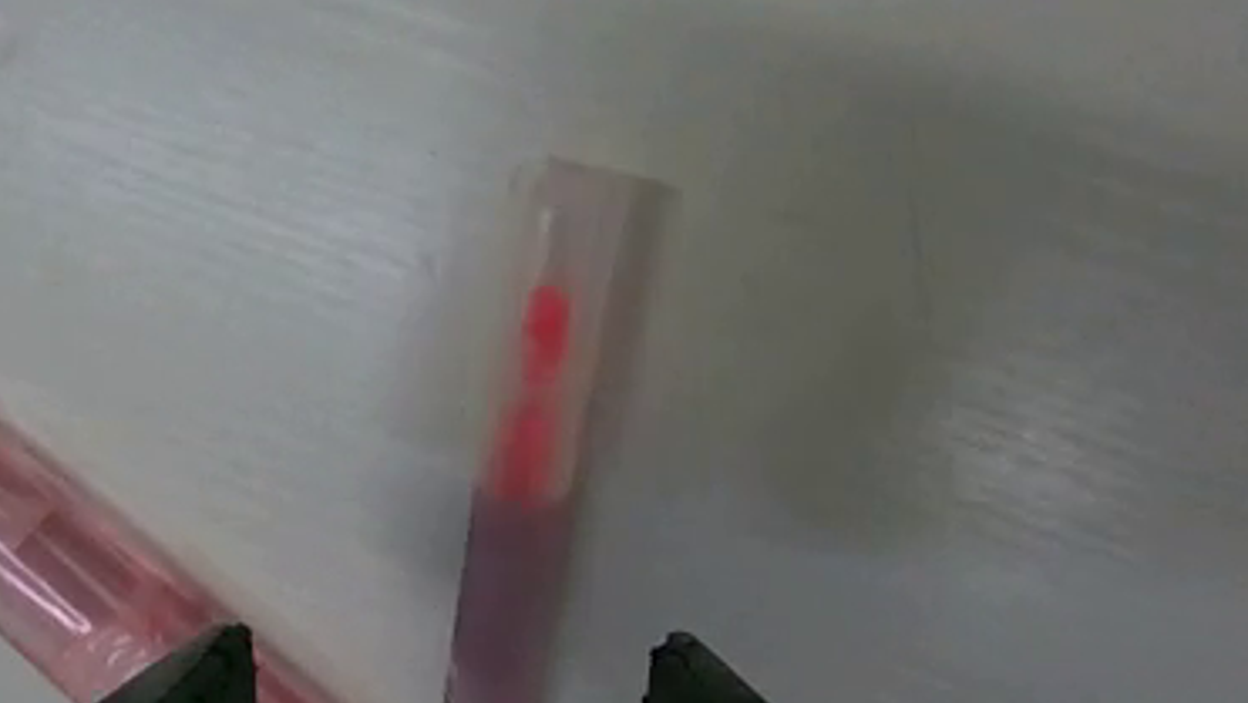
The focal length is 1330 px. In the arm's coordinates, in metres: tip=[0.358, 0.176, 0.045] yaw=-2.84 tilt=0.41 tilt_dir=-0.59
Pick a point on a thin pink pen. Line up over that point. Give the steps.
Thin pink pen: at (512, 570)
Going straight down, the gripper lands at: (497, 555)
Offset right in the picture ≈ 0.003 m
Offset up in the picture ≈ -0.002 m
Picture right, in the arm's axes = (cos(yaw), sin(yaw)) = (cos(-2.84), sin(-2.84)) = (-0.955, -0.297)
Picture up, in the arm's axes = (-sin(yaw), cos(yaw)) = (0.297, -0.955)
Move = offset right × picture right + offset up × picture up = 0.003 × (-0.955, -0.297) + (-0.002) × (0.297, -0.955) = (-0.003, 0.001) m
Goal = tip + move = (0.358, 0.176) + (-0.003, 0.001) = (0.355, 0.177) m
Length of the move = √((-0.003)² + 0.001²) = 0.003 m
Lined up before moving (within 0.02 m)? 0.003 < 0.02, so yes
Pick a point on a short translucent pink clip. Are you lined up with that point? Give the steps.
Short translucent pink clip: at (82, 603)
Going straight down, the gripper lands at: (497, 555)
Offset right in the picture ≈ -0.059 m
Offset up in the picture ≈ -0.016 m
Picture right, in the arm's axes = (cos(yaw), sin(yaw)) = (cos(-2.84), sin(-2.84)) = (-0.955, -0.297)
Picture up, in the arm's axes = (-sin(yaw), cos(yaw)) = (0.297, -0.955)
Move = offset right × picture right + offset up × picture up = -0.059 × (-0.955, -0.297) + (-0.016) × (0.297, -0.955) = (0.052, 0.033) m
Goal = tip + move = (0.358, 0.176) + (0.052, 0.033) = (0.410, 0.209) m
Length of the move = √(0.052² + 0.033²) = 0.062 m
Lined up (within 0.02 m)? 0.062 ≥ 0.02, so no
